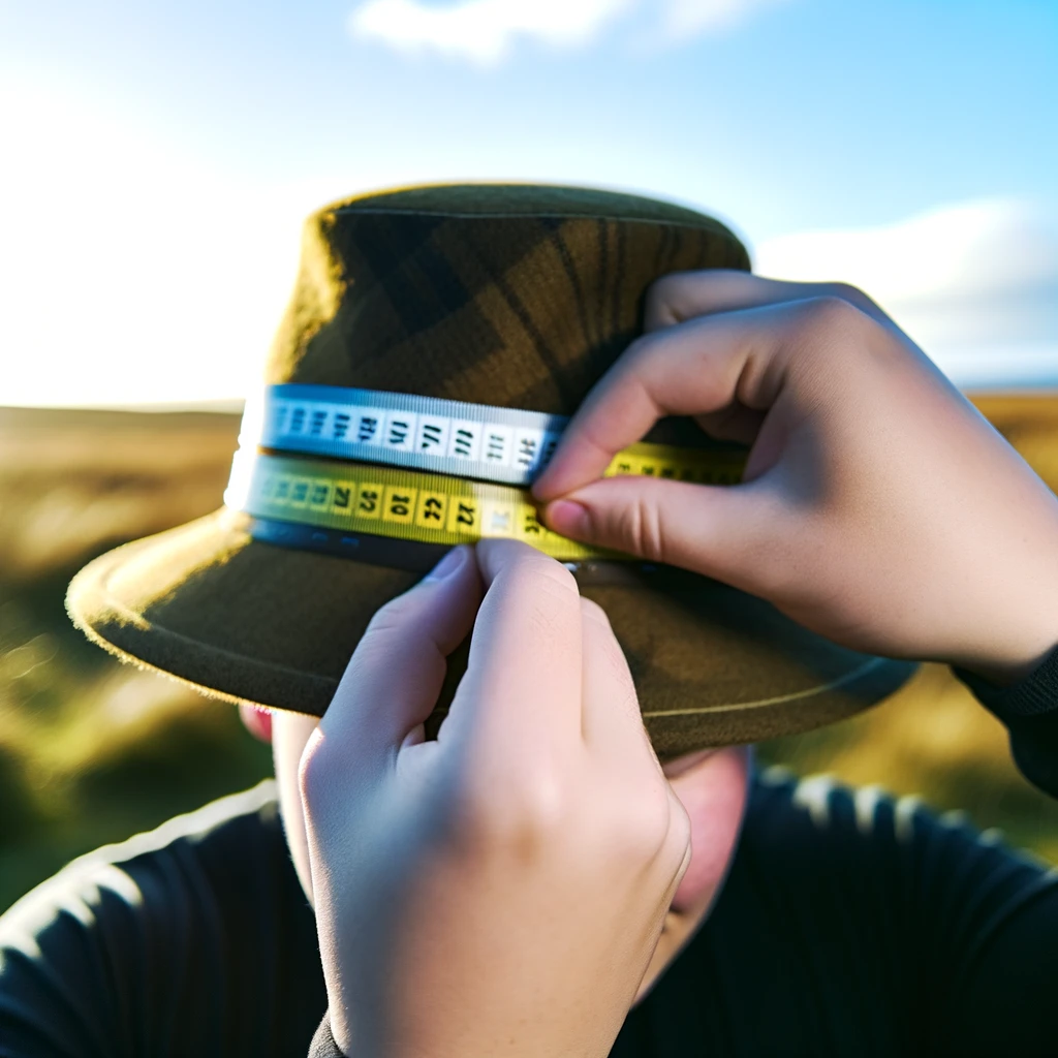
What width must the gripper clear to close on the yellow measuring tape at <444, 497>, in inches? Roughly is fine. Answer in a sentence.
It measures about 1 inch.
Quick question, how long is the felt hat at <492, 349>, in inches? Roughly is fine. Tell me briefly.
close to 12 inches
Estimate the physical length of the hat brim from the picture. [inches] Roughly is fine. Tell me briefly.
Best guess, 12 inches.
Report the depth value at the hat crown. [inches] Roughly is fine. Answer in a sentence.
The depth is 17 inches.
What's the camera's distance to the yellow measuring tape at <444, 497>, in inches? Roughly is fine. Tell me briefly.
About 18 inches.
